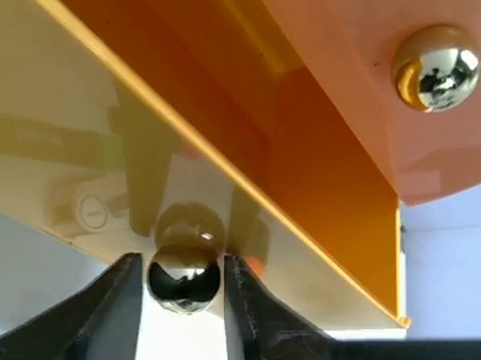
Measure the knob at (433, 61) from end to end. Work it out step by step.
Real size ≈ 2.2 cm
Endpoints: (421, 31), (453, 107)
Size in the image = √((453 - 421)² + (107 - 31)²) = 82 px
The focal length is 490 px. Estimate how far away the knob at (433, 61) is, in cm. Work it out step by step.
Distance = focal length · real size / size in the image = 490 · 2.2 / 82 = 13.1 cm
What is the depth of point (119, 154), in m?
0.11
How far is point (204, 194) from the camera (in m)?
0.12
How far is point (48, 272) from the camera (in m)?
0.27
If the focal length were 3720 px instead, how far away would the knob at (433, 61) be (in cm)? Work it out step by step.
Distance = focal length · real size / size in the image = 3720 · 2.2 / 82 = 99.8 cm
